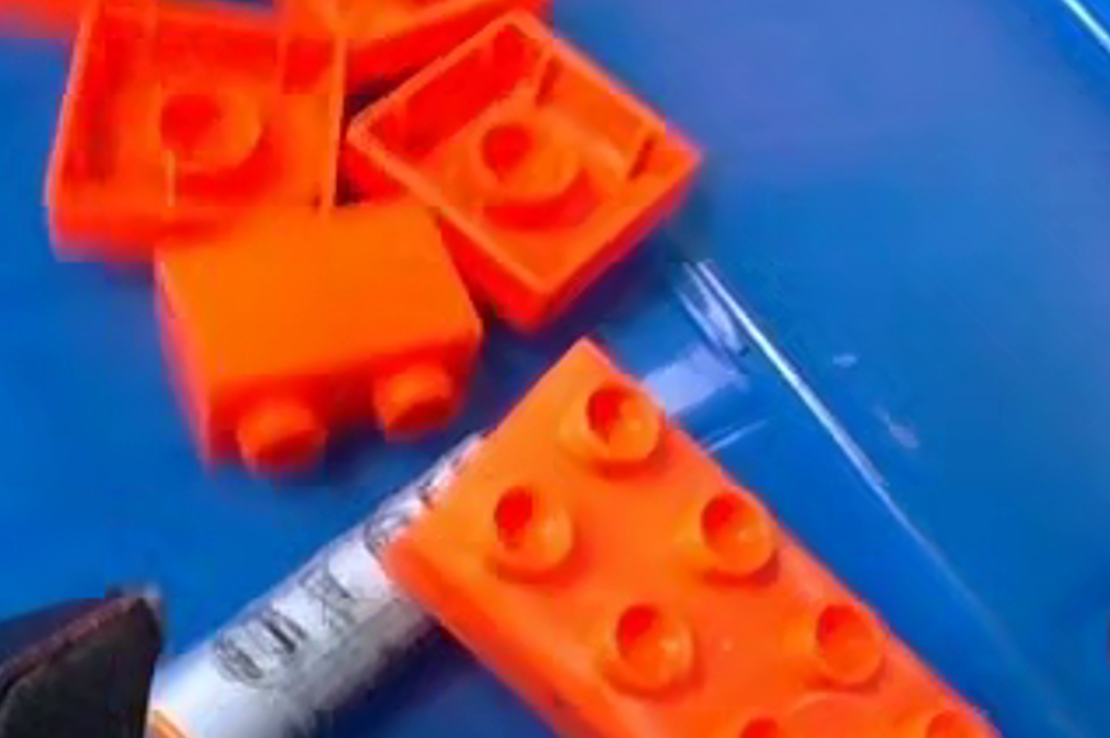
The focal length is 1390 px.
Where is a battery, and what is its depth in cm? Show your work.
Location: (243, 701)
Endpoints: (295, 575), (380, 681)
Span in the image = sqrt((380 - 295)**2 + (681 - 575)**2) = 136 px
Real span ~ 1.3 cm
Depth = focal length * real span / span in the image = 1390 * 1.3 / 136 = 13.3 cm
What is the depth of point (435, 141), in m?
0.162
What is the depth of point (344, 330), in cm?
14.8
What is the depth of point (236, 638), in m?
0.132
